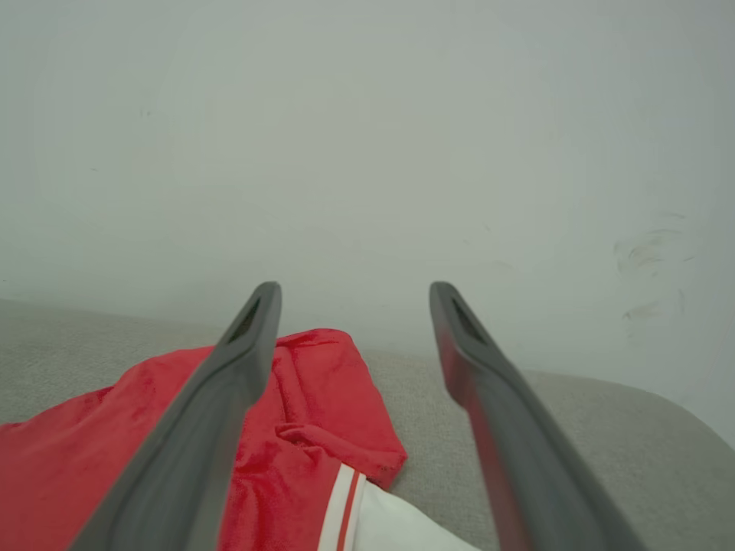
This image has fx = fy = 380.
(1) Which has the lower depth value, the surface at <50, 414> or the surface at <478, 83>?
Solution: Closer: the surface at <50, 414>
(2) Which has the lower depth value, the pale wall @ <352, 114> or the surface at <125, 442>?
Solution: Closer: the surface at <125, 442>
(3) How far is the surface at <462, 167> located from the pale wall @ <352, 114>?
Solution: roughly 17.2 cm
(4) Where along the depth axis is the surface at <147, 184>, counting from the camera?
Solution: Approximately 58.5 cm.
